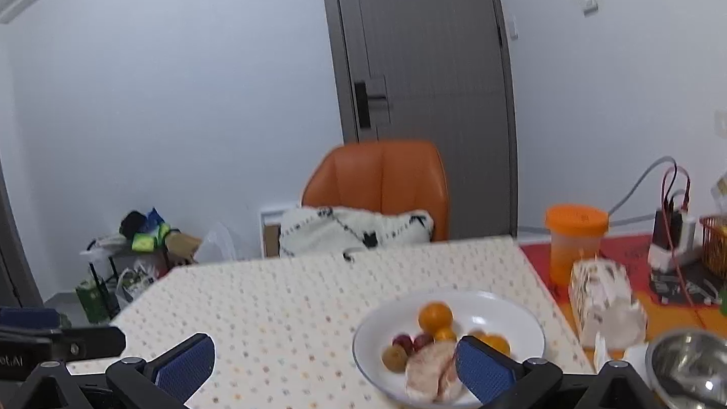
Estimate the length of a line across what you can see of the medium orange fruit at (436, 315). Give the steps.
Physical size ≈ 4.0 cm
Edge pixels: (419, 324), (450, 309)
Size in the image = sqrt((450 - 419)^2 + (324 - 309)^2) = 34 px
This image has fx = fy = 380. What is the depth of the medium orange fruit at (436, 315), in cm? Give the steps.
Depth = focal length * physical size / size in the image = 380 * 4.0 / 34 = 44.7 cm
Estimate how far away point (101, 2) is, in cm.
161.6
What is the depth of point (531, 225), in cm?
168.4
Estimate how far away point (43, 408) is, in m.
0.063
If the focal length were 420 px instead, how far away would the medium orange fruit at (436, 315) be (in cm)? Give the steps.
Depth = focal length * physical size / size in the image = 420 * 4.0 / 34 = 49.4 cm
